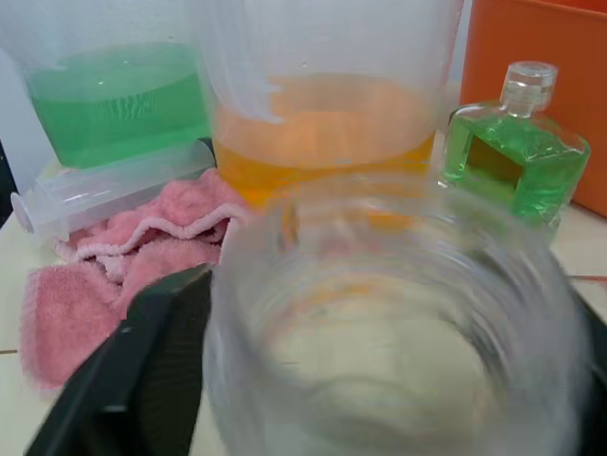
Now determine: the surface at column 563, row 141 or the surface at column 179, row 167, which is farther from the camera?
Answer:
the surface at column 179, row 167
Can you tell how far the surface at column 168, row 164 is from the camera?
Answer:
35.5cm
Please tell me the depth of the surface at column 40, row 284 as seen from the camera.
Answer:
27.2cm
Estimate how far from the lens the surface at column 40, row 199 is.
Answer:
30.4cm
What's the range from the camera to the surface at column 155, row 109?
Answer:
37.4cm
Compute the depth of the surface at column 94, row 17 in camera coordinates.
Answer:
32.2cm
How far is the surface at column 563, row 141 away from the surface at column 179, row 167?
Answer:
28.1cm
